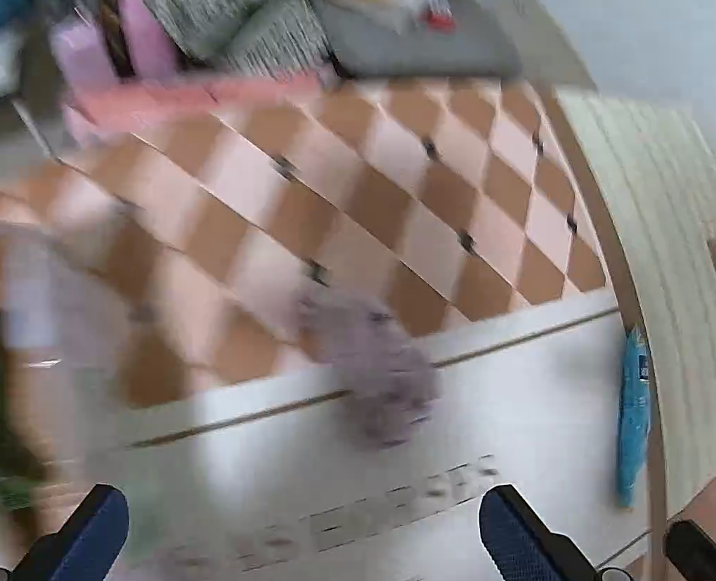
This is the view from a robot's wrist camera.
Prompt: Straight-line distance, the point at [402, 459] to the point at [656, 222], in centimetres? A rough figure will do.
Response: 37

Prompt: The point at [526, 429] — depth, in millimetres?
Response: 297

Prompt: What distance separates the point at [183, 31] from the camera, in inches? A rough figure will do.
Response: 26

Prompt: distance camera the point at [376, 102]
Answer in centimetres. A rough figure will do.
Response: 33

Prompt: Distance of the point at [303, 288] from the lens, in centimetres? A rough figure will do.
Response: 28

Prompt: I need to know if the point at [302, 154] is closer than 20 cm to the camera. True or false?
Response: false

